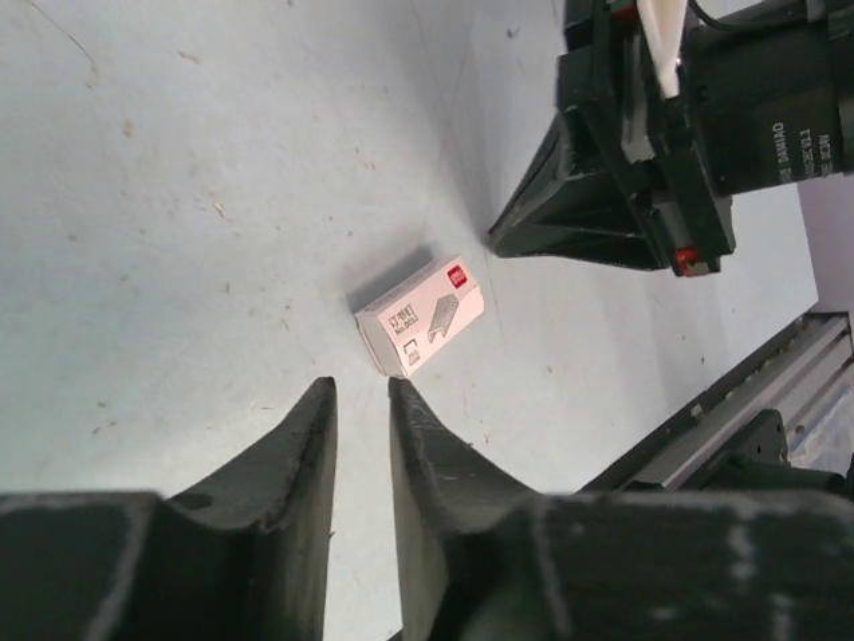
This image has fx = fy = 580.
How far left or right of the fingertips is the small white box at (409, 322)? -> Right: 1.9 centimeters.
Suppose you drive the end effector forward by 3.4 centimeters. Would you still come up short of the small white box? Write 1 for yes and 0 for no. -> 1
